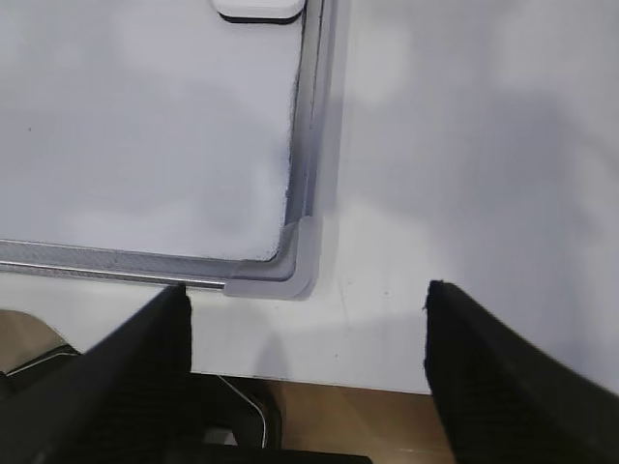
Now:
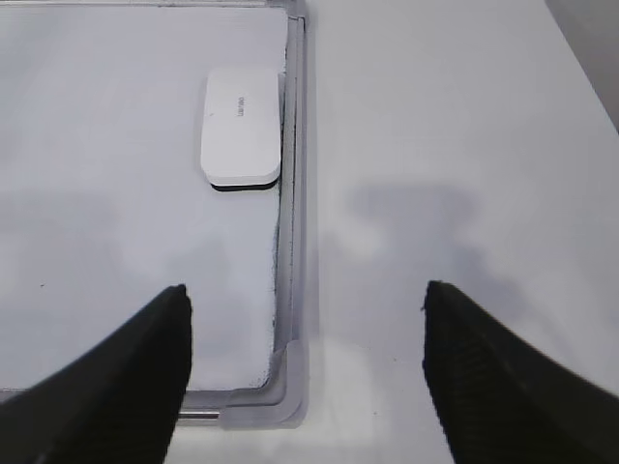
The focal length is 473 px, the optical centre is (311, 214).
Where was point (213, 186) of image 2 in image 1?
[222, 15]
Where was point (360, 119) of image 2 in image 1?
out of view
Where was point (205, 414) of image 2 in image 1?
[211, 283]
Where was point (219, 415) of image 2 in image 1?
[224, 285]
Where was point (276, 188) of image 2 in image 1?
[298, 23]
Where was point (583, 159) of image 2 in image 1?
out of view
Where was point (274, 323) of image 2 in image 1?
[287, 193]
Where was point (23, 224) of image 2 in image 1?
[2, 49]
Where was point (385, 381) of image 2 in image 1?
[400, 262]
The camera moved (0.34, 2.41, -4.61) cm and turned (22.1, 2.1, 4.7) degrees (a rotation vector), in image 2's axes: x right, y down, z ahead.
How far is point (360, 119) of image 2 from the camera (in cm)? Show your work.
Same point in image 1: out of view, so can't triangulate
Depth ≈ 43.9 cm
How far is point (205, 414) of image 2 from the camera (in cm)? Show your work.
Same point in image 1: (211, 283)
Lens distortion: small
With the camera's turn undone = (211, 283) rotated by (-22.1, -2.1, -4.7) degrees = (191, 504)
Disparity in y = 504 − 414 = 90 px
Pixels from centre = 504 − 214 = 290 px
Depth = (focal length × move down − pixels from centre × move ahead) / disparity = (473 × 2.41 − 290 × (-4.61)) / 90 = (1139.93 − (-1336.9)) / 90 = 2476.83 / 90 = 27.5 cm
